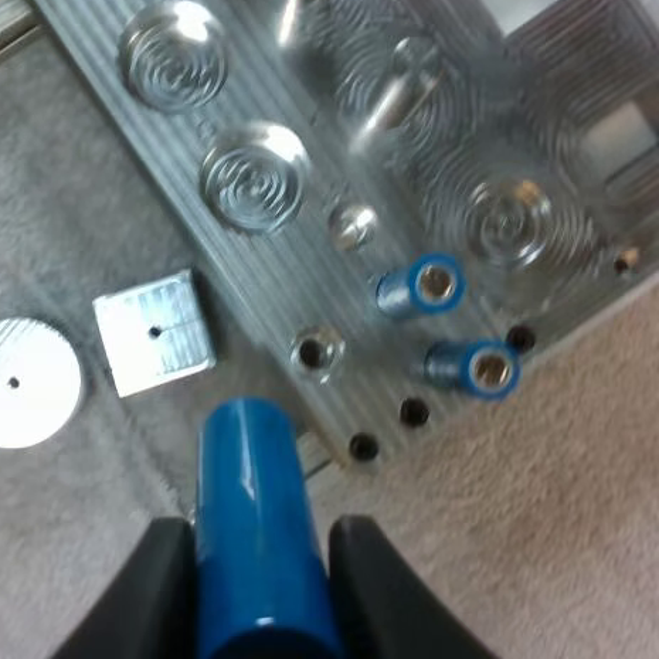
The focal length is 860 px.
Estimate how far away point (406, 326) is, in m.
0.312
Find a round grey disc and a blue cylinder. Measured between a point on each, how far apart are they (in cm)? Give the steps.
Round grey disc: pixel (14, 374), depth ≈ 33.9 cm
Blue cylinder: pixel (264, 581), depth ≈ 9.3 cm
Gap across the image ≈ 8.5 cm
Depth gap = 33.9 − 9.3 = 24.6 cm
Straight-line distance = √(gap across the image² + depth gap²) = √(8.5² + 24.6²) = 26.0 cm
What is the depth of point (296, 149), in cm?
31.4
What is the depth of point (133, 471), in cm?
36.6
